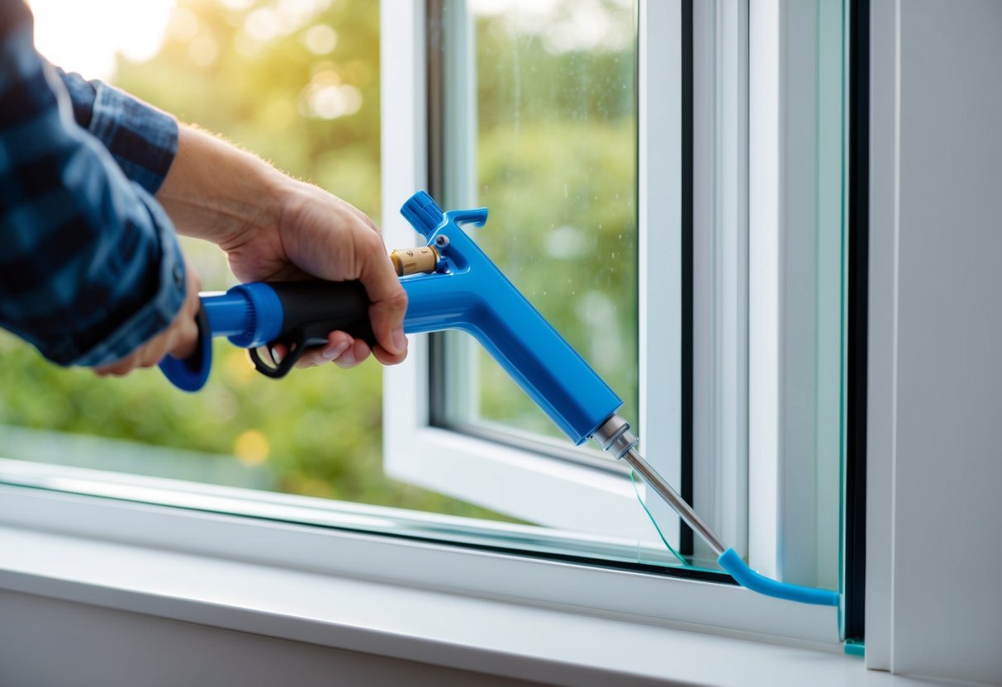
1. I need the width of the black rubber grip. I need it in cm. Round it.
5
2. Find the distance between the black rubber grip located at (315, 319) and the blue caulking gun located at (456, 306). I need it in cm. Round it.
11
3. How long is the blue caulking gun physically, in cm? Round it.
51
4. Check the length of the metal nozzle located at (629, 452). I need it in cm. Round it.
13
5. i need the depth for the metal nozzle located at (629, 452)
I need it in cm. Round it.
80
